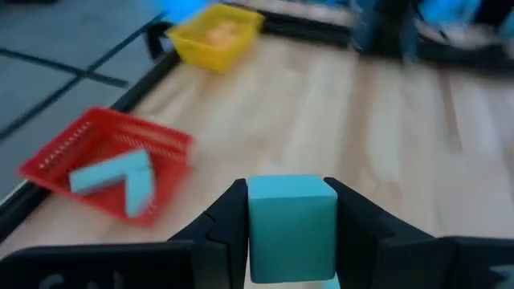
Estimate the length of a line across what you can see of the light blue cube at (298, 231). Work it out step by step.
True size ≈ 2.9 cm
Edges: (249, 233), (337, 231)
Apparent size = √((337 − 249)² + (233 − 231)²) = 88 px
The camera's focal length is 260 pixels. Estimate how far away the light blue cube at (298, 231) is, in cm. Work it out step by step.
Distance = focal length × true size / apparent size = 260 × 2.9 / 88 = 8.6 cm
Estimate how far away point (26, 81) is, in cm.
183.4
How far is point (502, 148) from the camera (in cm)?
36.3
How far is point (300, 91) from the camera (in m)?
0.436
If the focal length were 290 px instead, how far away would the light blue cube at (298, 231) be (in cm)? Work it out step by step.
Distance = focal length × true size / apparent size = 290 × 2.9 / 88 = 9.6 cm
